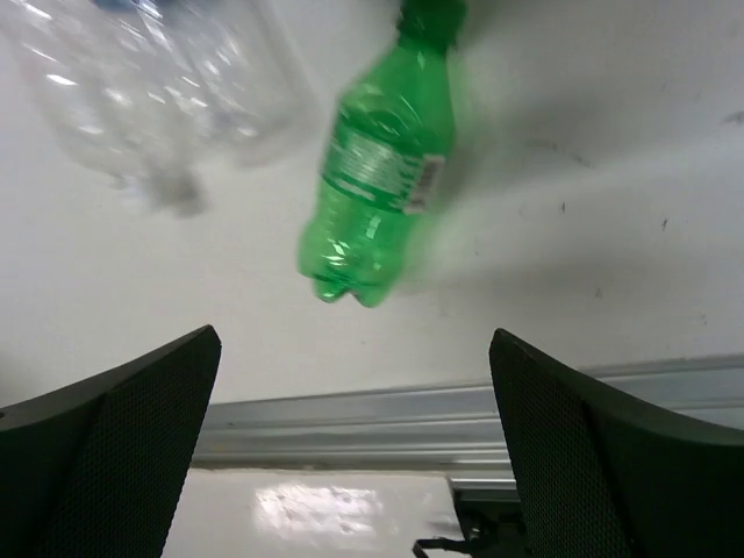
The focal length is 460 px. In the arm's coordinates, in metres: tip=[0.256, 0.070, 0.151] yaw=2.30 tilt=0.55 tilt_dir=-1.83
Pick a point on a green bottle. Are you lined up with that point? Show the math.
Green bottle: pixel (374, 174)
Spot straight below the gripper: (438, 219)
Gap right in the image ≈ -0.020 m
Gap up in the image ≈ 0.036 m
Image right, in the arm's axes = (cos(yaw), sin(yaw)) = (cos(2.30), sin(2.30)) = (-0.666, 0.746)
Image up, in the arm's axes = (-sin(yaw), cos(yaw)) = (-0.746, -0.666)
Move = gap right × image right + gap up × image up = -0.020 × (-0.666, 0.746) + 0.036 × (-0.746, -0.666) = (-0.014, -0.039) m
New position = tip + move = (0.256, 0.070) + (-0.014, -0.039) = (0.242, 0.031) m
Distance to move = √((-0.014)² + (-0.039)²) = 0.041 m
Lined up (within 0.02 m)? 0.041 ≥ 0.02, so no
